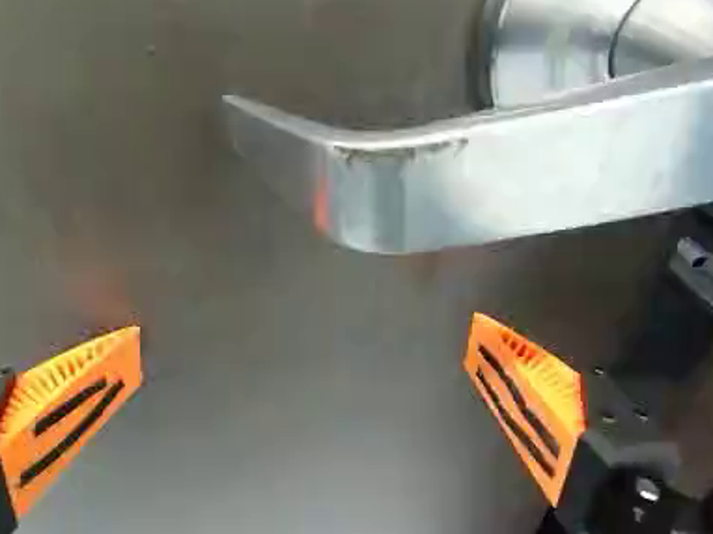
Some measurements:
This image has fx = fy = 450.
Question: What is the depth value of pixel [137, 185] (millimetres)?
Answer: 135 mm.

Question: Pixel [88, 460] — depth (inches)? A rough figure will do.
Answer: 7 in.

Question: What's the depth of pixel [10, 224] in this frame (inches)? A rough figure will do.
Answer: 5 in.

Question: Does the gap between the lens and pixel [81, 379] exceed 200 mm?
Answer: No.

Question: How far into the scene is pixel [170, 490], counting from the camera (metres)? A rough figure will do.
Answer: 0.21 m.

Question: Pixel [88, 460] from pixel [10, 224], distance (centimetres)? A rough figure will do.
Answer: 11 cm.

